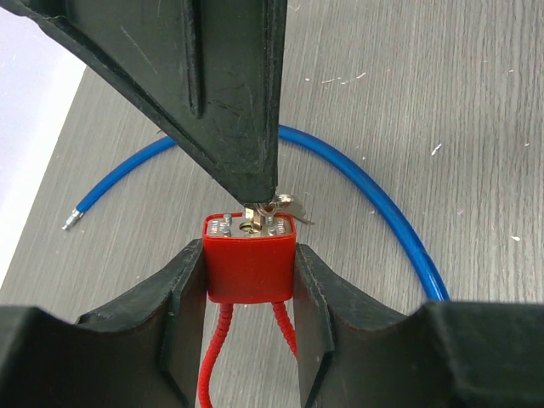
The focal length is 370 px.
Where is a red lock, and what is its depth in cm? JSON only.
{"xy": [248, 252], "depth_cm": 12.9}
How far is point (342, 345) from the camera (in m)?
0.062
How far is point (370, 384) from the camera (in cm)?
5.6
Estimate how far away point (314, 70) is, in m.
0.337
